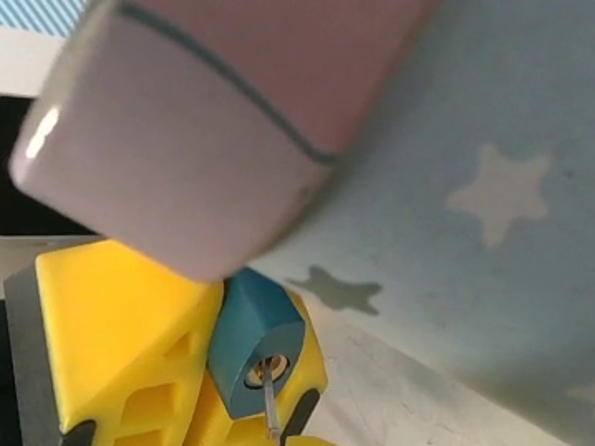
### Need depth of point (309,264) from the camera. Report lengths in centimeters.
7.3 centimeters

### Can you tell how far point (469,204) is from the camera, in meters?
0.066 meters

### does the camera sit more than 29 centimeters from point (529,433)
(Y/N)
N

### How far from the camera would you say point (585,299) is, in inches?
2.7 inches

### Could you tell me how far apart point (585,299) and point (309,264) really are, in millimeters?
30 millimeters

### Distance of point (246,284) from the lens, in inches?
4.3 inches

